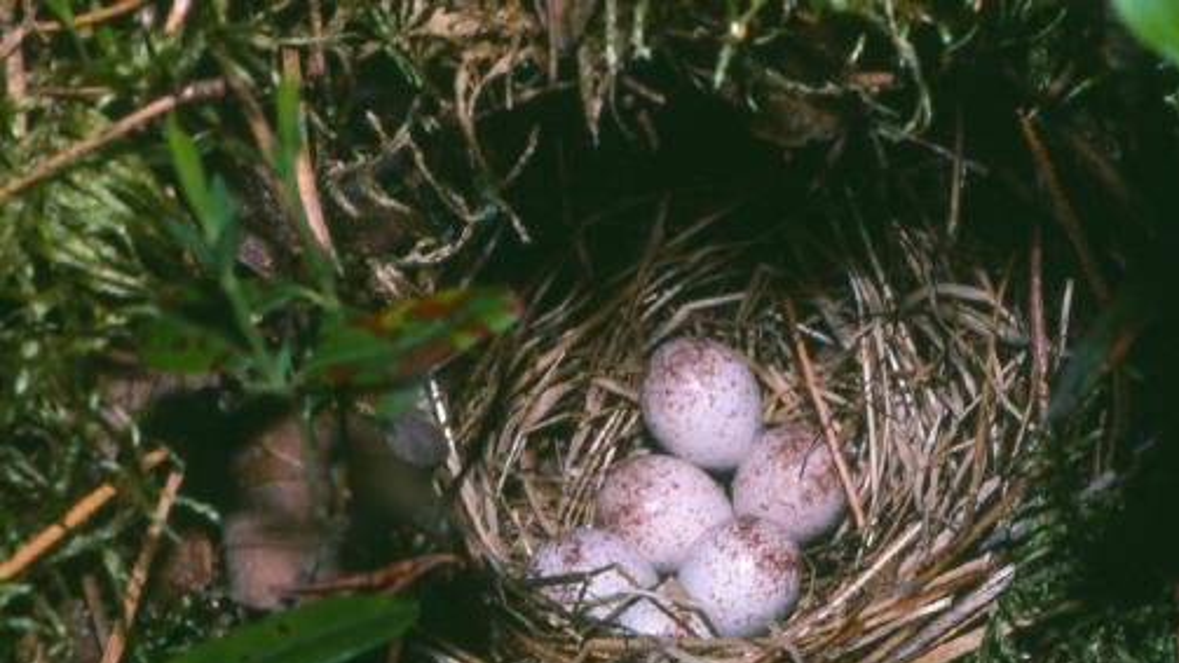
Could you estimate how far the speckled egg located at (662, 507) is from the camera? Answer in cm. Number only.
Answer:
25.6
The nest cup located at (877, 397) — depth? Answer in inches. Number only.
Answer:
9.9
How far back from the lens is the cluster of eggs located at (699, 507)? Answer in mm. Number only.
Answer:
258
